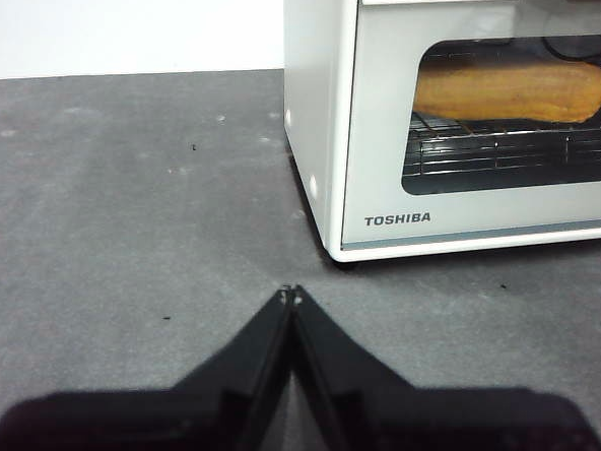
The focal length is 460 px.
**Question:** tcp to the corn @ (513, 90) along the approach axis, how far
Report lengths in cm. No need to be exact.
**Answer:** approximately 16cm

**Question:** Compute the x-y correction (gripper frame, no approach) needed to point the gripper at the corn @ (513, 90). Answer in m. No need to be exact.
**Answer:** 0.12m to the right, then 0.04m up

